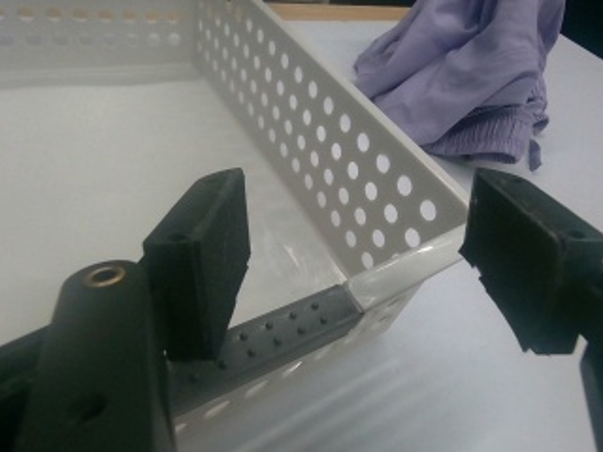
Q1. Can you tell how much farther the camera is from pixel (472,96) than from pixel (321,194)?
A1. 5.3 centimetres.

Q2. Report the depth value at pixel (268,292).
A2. 20.2 centimetres.

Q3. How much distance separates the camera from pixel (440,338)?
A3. 20.0 centimetres.

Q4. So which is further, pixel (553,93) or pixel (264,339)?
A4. Pixel (553,93).

